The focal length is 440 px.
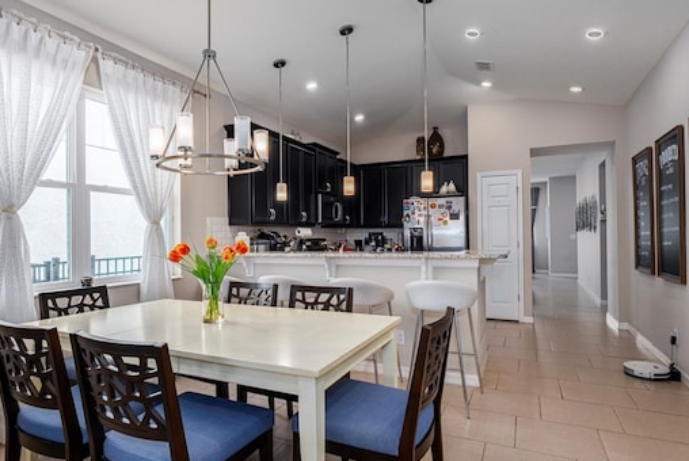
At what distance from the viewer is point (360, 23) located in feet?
12.5

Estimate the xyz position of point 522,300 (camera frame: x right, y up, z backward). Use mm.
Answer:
(2322, -915, -5953)

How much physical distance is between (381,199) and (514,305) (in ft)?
8.70

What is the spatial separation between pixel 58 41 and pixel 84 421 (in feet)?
8.48

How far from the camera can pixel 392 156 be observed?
7.64m

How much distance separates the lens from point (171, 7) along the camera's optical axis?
10.1ft

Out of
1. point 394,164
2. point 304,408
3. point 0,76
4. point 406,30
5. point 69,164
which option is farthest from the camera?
point 394,164

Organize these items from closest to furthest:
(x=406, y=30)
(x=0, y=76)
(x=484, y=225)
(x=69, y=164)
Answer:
(x=0, y=76), (x=69, y=164), (x=406, y=30), (x=484, y=225)

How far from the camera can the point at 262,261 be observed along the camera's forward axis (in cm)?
423

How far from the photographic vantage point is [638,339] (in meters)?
4.98

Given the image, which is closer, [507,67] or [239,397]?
[239,397]

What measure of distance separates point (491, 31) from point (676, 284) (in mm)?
2592

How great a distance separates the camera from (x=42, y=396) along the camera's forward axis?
1.72m

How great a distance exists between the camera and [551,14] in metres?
3.47

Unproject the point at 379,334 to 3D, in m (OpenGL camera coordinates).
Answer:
(0.16, -0.48, -2.08)

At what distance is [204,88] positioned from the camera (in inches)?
173

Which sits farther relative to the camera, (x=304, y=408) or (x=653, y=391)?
(x=653, y=391)

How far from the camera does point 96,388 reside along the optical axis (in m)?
1.53

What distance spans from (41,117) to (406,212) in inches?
201

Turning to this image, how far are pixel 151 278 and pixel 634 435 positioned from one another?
140 inches

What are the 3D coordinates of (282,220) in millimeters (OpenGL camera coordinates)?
(-748, 122, -5273)

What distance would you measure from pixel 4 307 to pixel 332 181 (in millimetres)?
4685

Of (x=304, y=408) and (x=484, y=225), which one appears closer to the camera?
(x=304, y=408)
